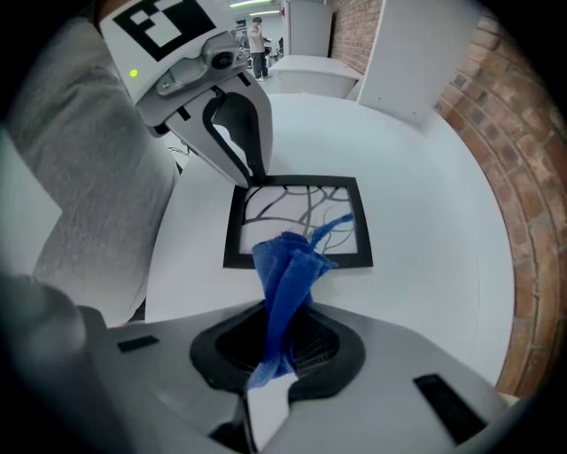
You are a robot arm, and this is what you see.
> depth from camera for the cloth located at [288, 275]
78mm
> depth from camera for pixel [371, 246]
133mm
> depth from camera for pixel [294, 223]
144mm
> depth from camera for pixel [281, 190]
158mm
> depth from camera for pixel [238, 198]
155mm
> depth from camera for pixel [294, 286]
77mm
> distance camera pixel [283, 164]
175mm
> Pixel [197, 212] — depth?
156mm
